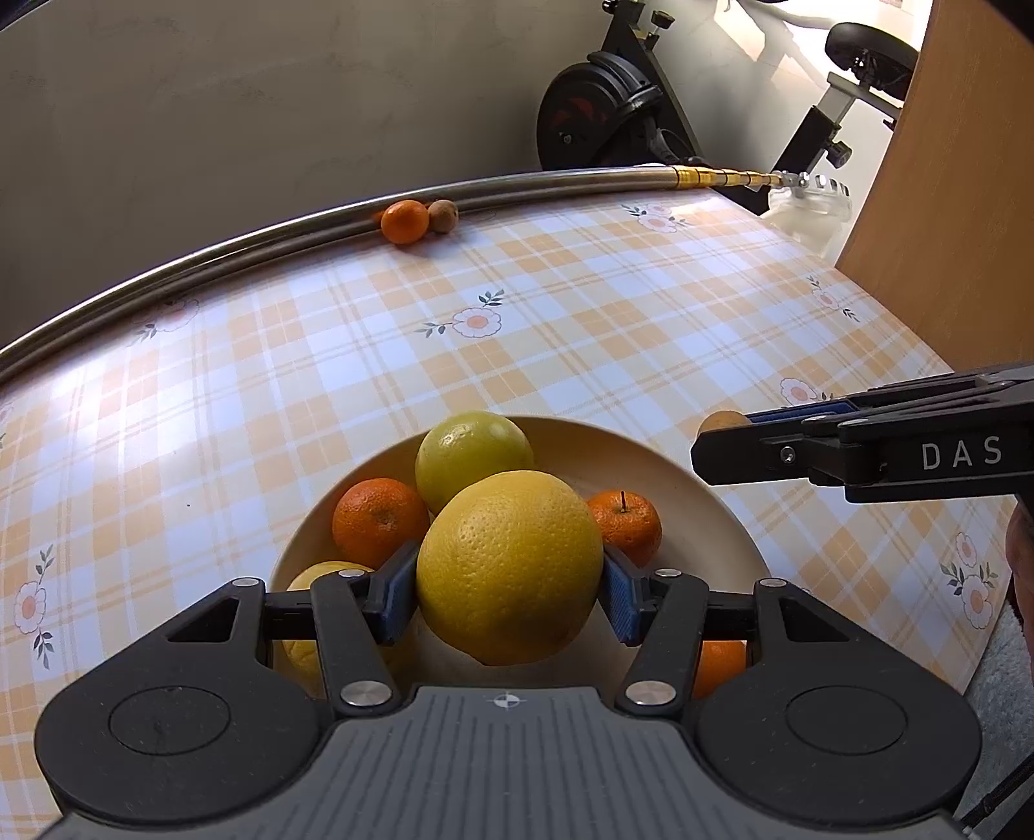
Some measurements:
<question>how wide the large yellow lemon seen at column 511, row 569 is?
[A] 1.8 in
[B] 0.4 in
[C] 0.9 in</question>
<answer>[A]</answer>
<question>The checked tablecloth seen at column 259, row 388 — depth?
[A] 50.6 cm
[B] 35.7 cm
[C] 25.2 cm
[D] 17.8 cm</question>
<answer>[C]</answer>
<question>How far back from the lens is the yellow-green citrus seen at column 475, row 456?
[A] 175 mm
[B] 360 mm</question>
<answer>[A]</answer>
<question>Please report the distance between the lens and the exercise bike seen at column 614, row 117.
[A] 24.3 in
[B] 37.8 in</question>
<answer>[B]</answer>
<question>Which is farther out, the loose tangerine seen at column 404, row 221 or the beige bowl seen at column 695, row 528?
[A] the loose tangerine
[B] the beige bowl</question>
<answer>[A]</answer>
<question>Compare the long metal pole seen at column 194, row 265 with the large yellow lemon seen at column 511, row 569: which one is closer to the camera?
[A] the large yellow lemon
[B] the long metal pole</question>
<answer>[A]</answer>
